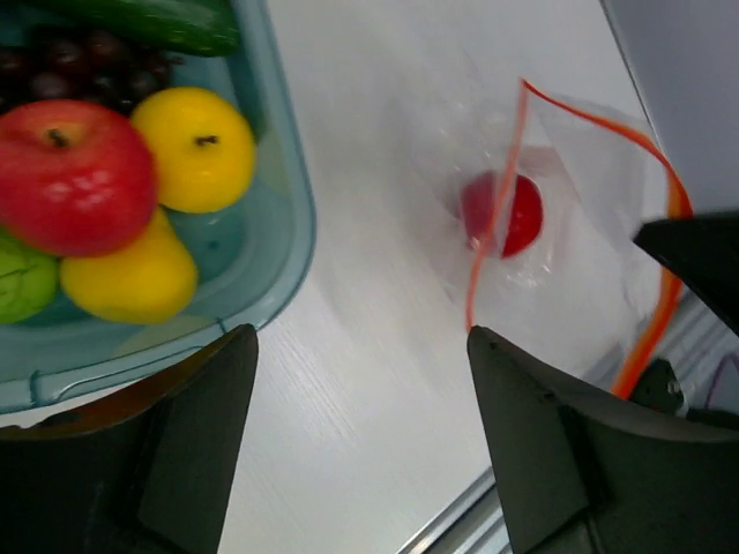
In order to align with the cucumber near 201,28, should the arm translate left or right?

left

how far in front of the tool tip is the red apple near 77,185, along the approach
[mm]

85 mm

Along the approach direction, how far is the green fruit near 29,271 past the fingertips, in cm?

8 cm

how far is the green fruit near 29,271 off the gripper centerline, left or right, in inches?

7 in left

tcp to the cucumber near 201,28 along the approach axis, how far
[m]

0.20 m

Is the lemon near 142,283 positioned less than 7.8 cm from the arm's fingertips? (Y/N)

N

